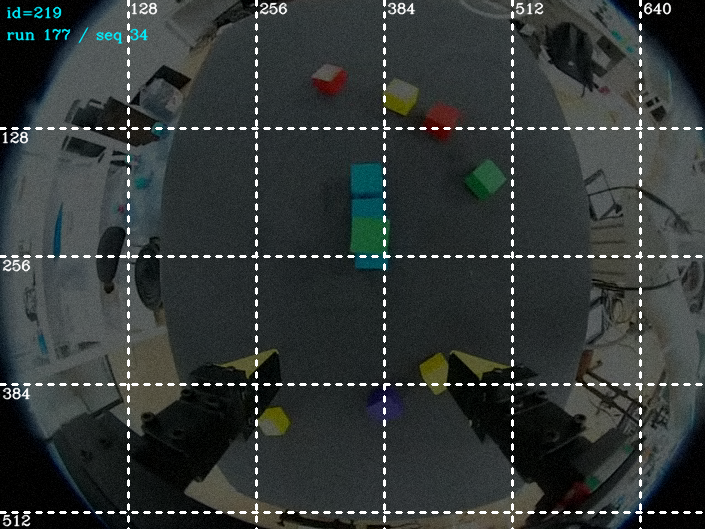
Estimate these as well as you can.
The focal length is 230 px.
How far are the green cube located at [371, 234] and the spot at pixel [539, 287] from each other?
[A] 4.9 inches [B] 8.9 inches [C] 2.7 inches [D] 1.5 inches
B
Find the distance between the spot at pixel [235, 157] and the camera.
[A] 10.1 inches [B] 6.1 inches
A
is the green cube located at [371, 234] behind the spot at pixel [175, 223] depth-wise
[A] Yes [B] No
B
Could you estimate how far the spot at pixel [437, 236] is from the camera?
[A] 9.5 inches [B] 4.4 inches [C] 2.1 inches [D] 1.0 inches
A
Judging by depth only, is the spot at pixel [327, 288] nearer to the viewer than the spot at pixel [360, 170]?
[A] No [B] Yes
A
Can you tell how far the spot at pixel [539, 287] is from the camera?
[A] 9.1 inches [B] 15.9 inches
A
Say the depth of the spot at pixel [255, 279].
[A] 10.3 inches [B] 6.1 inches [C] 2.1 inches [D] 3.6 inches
A
